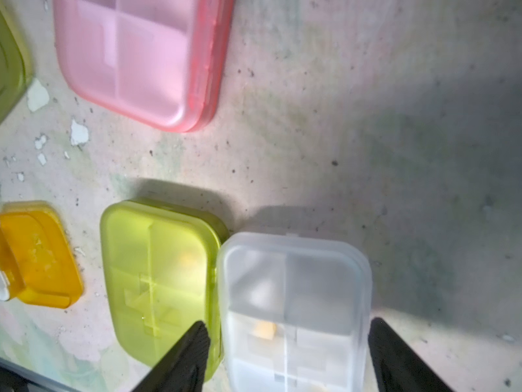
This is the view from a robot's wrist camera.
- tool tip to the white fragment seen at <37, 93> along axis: 82 mm.
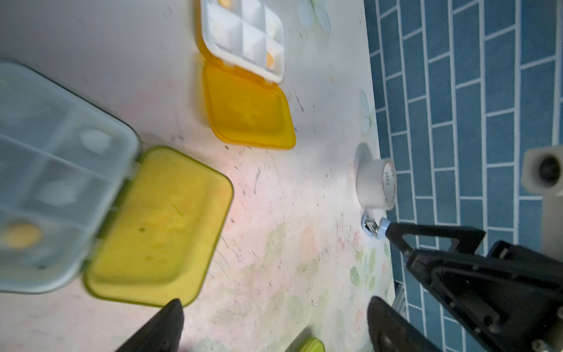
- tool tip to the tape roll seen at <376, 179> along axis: 257 mm.
